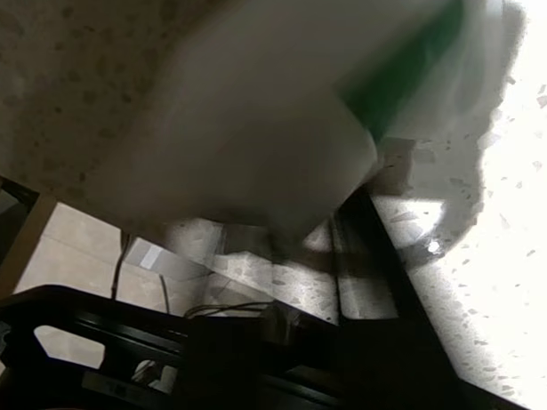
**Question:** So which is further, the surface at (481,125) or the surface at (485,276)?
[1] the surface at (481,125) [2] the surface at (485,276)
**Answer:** [2]

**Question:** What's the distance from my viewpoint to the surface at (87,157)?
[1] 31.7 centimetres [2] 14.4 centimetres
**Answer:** [2]

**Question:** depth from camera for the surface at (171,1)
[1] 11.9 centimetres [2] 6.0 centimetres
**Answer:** [1]

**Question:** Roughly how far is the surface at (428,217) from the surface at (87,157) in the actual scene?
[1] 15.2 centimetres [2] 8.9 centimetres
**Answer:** [2]

